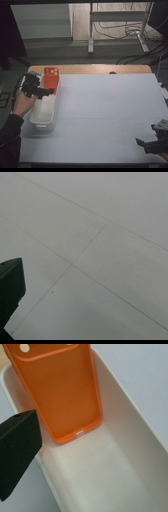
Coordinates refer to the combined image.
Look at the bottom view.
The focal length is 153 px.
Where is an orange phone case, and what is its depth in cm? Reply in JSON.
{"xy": [63, 396], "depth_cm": 17.4}
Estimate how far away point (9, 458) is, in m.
0.064
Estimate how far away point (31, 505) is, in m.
0.177
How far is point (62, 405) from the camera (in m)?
0.180
